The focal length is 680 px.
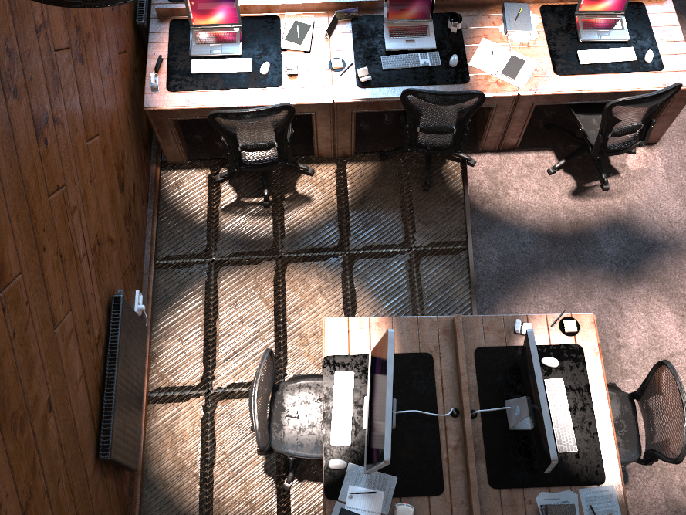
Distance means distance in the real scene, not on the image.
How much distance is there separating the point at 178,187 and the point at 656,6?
4.07m

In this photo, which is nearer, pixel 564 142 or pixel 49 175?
pixel 49 175

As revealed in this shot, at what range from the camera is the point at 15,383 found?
9.85ft

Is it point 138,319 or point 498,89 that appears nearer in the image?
point 138,319

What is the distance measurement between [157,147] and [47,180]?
7.29 ft

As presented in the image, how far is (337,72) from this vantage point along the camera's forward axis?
5123 mm

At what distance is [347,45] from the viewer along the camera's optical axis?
523cm

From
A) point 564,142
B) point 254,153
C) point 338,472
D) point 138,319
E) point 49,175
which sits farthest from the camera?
point 564,142

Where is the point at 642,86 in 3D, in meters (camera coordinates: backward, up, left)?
(-5.08, 1.28, -2.24)

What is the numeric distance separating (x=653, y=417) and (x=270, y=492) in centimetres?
250

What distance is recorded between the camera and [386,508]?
3837 millimetres

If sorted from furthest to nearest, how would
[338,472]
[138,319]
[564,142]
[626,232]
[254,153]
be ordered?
[564,142], [626,232], [254,153], [138,319], [338,472]

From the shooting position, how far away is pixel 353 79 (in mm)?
5095

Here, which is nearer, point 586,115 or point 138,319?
point 138,319

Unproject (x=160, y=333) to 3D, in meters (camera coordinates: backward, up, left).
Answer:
(-5.05, -0.56, 1.34)

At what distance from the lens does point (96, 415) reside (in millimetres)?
3972

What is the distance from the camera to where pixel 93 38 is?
4.31 meters

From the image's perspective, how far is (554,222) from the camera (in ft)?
17.8

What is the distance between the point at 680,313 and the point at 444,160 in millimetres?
2178

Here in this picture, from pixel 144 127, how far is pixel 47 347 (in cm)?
253

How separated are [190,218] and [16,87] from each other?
2.34 metres

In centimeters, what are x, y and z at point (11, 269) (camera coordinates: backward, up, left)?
(-302, -5, 145)

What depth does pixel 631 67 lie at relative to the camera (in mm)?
5138
